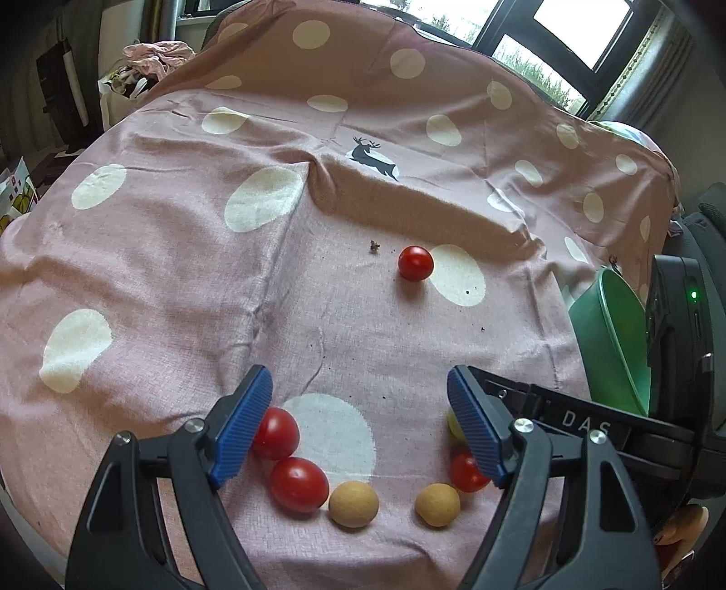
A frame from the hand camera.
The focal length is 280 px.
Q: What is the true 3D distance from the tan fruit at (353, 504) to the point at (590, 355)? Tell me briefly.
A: Just about 23.5 centimeters.
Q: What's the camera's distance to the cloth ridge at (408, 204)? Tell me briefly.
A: 24.9 centimeters or so.
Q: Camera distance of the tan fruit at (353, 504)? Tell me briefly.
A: That's 10.6 centimeters.
